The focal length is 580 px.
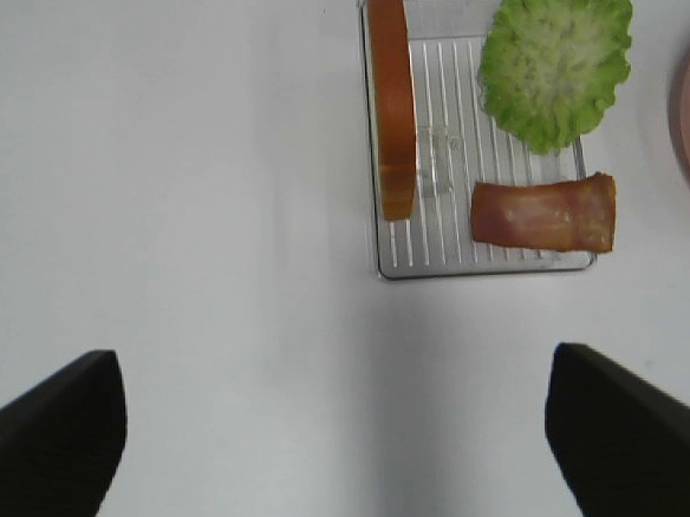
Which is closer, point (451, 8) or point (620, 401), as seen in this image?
point (620, 401)

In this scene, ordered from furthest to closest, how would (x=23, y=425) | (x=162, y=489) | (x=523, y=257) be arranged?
(x=523, y=257)
(x=162, y=489)
(x=23, y=425)

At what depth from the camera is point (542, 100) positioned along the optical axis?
0.391 m

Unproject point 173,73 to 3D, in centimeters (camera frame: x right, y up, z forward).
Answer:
(-12.4, 13.3, 41.4)

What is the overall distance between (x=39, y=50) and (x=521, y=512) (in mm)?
455

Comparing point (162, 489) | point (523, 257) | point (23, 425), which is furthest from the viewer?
point (523, 257)

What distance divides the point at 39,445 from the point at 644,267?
40.6 centimetres

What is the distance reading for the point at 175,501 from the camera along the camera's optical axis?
373 mm

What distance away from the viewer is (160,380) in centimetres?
38.3

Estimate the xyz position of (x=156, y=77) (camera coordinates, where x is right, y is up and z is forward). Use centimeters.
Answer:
(-13.5, 13.0, 41.3)

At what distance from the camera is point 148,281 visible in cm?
39.2

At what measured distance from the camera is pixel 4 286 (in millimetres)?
388

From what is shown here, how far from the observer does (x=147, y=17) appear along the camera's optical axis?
1.378ft

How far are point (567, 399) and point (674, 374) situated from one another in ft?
1.107

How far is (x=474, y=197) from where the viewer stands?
405 millimetres

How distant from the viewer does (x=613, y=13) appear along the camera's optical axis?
335 mm

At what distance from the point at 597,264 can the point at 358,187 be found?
0.565 ft

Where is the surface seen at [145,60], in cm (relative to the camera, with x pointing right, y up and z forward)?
(-14.3, 14.3, 41.5)

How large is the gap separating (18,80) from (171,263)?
17.4 centimetres

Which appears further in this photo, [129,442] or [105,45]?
[105,45]

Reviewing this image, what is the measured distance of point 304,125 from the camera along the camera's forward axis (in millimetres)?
413

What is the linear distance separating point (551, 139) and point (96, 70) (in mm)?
320

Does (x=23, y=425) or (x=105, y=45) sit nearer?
(x=23, y=425)
